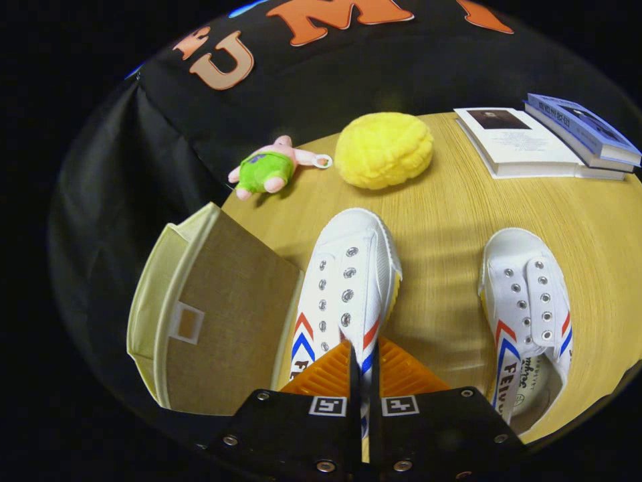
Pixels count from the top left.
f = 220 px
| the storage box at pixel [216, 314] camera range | 0.18 m |
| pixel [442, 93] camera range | 0.42 m |
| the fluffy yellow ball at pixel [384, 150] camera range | 0.26 m |
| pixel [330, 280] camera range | 0.16 m |
